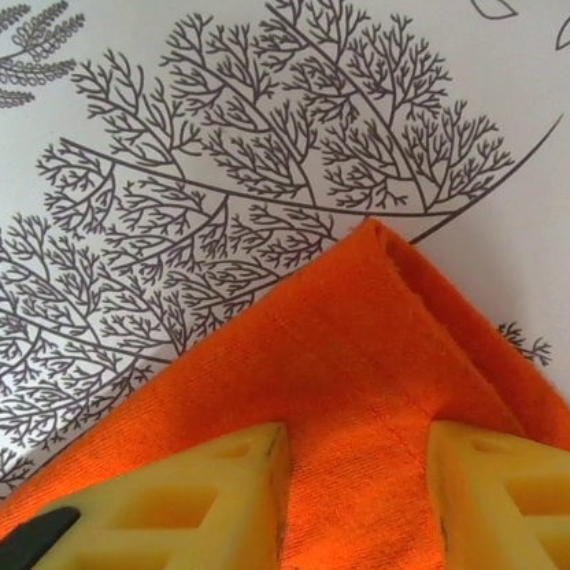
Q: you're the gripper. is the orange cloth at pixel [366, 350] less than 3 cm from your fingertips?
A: Yes.
